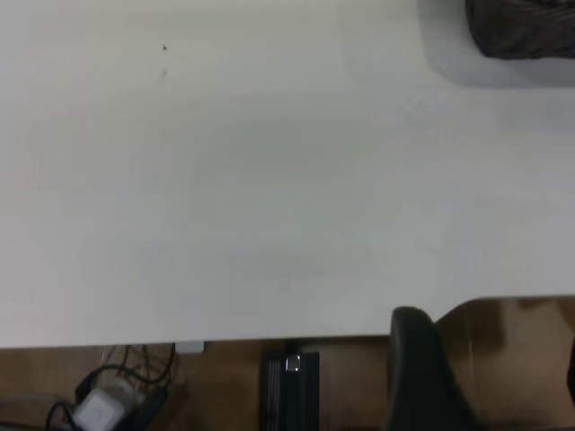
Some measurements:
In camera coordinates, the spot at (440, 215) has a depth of 16.6 inches.
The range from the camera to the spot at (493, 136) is 17.3 inches.
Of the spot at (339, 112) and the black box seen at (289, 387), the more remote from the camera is the black box seen at (289, 387).
